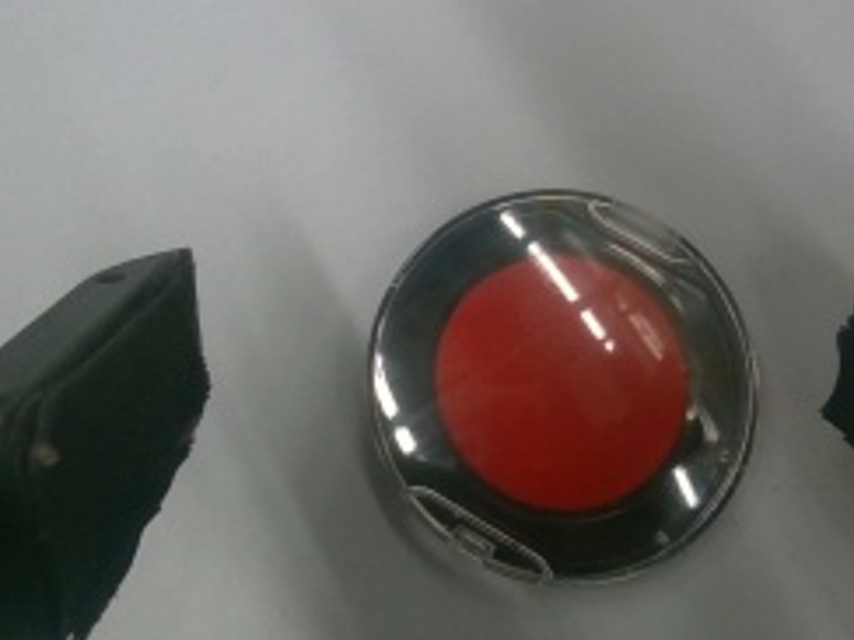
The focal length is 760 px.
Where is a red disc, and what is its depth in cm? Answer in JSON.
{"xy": [558, 386], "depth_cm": 12.0}
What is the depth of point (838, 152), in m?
0.14
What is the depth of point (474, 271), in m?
0.12
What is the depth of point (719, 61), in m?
0.15
